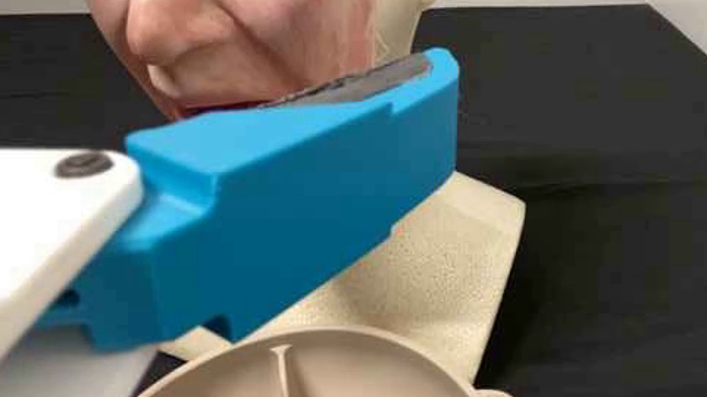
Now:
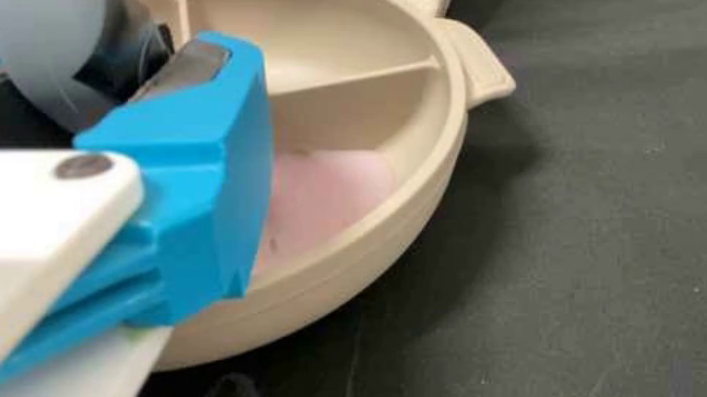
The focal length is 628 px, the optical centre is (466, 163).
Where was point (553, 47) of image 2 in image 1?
[580, 374]
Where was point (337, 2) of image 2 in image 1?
[404, 361]
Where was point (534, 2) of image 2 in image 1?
[562, 317]
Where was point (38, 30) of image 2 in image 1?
out of view
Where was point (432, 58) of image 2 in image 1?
out of view
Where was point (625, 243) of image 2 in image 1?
out of view
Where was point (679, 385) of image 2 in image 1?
out of view
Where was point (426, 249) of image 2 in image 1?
out of view
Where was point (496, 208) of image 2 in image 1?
out of view
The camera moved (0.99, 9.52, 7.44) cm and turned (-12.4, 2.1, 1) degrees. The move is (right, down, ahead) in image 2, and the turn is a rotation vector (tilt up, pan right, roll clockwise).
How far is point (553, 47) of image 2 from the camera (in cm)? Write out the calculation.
In image 1: (580, 374)
Lens distortion: small
Without the rotation = (580, 374) rotated by (12.4, -2.1, -1) degrees = (554, 228)
Parallax in y = 228 - 47 = 181 px
Pixels from centre = 228 - 163 = 65 px
Depth = (focal length * move down - pixels from centre * move ahead) / parallax = (628 * 9.52 - 65 * 7.44) / 181 = (5978.56 - 483.6) / 181 = 5494.96 / 181 = 30.4 cm
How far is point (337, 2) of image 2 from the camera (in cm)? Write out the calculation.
In image 1: (404, 361)
Lens distortion: small
Without the rotation = (404, 361) rotated by (12.4, -2.1, -1) degrees = (386, 221)
Parallax in y = 221 - 2 = 219 px
Pixels from centre = 221 - 163 = 58 px
Depth = (focal length * move down - pixels from centre * move ahead) / parallax = (628 * 9.52 - 58 * 7.44) / 219 = (5978.56 - 431.52) / 219 = 5547.04 / 219 = 25.3 cm
